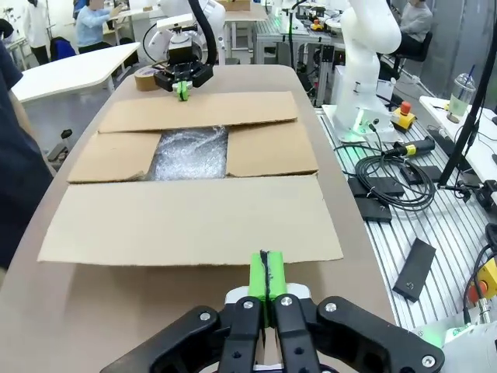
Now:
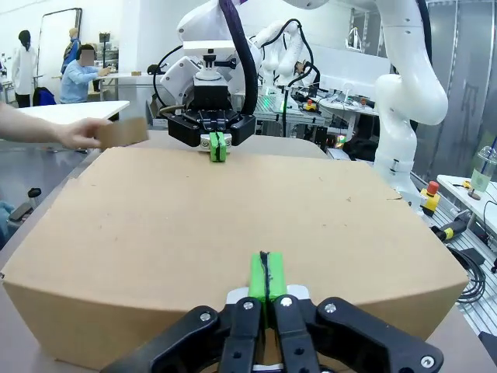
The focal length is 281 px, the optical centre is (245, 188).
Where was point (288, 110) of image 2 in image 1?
[294, 31]
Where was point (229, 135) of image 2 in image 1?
[190, 82]
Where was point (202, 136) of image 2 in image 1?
[173, 85]
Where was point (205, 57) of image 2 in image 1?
[173, 29]
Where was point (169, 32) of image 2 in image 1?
out of view
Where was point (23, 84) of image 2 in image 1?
[37, 37]
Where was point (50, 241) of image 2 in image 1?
[89, 158]
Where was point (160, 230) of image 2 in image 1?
[141, 145]
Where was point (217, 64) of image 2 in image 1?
[185, 30]
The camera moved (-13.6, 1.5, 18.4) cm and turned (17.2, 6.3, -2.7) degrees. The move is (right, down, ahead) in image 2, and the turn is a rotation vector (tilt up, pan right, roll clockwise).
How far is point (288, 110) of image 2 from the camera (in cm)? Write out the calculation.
Same point in image 1: (294, 31)
Lens distortion: too large to triangulate
Estimated depth ≈ 216.7 cm
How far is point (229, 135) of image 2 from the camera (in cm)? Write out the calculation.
Same point in image 1: (190, 82)
Lens distortion: too large to triangulate
Estimated depth ≈ 34.9 cm
